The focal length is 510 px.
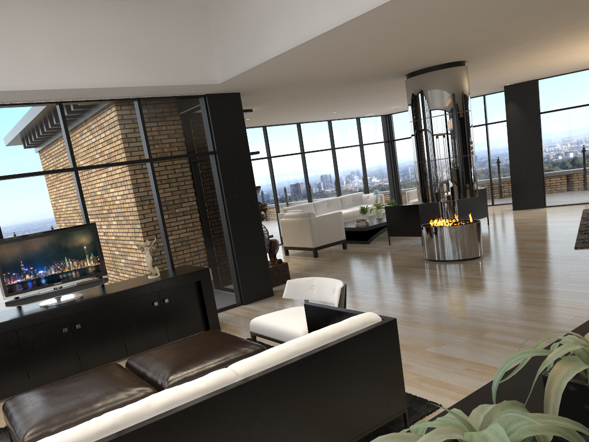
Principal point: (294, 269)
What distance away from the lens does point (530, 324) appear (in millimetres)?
4508

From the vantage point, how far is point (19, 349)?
15.4 feet

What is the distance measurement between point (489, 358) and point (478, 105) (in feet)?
33.9

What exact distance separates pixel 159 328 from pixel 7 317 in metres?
1.44

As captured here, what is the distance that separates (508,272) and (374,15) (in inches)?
147

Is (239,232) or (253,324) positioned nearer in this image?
(253,324)

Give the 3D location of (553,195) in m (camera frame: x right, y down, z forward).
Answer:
(5.69, -1.63, 11.17)

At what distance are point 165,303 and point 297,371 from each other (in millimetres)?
3340

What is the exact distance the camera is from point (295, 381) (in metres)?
2.48

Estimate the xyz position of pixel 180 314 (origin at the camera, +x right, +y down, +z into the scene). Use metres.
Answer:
(-1.26, 0.50, 5.62)

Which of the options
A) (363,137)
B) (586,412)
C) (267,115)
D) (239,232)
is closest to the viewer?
(586,412)

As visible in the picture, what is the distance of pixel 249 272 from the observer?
268 inches

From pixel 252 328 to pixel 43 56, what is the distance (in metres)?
3.18

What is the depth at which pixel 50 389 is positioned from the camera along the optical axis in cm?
339

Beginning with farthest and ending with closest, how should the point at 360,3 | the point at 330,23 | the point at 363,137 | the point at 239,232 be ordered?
1. the point at 363,137
2. the point at 239,232
3. the point at 330,23
4. the point at 360,3

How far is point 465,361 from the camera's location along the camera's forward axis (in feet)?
13.0

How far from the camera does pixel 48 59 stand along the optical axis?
4726 millimetres

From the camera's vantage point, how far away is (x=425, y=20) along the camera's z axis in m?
4.40

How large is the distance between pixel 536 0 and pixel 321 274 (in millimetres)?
4642

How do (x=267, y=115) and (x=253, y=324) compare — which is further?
(x=267, y=115)

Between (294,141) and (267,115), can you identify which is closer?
(267,115)

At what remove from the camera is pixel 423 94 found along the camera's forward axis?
707 centimetres

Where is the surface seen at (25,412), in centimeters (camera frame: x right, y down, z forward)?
(-165, 87, 311)
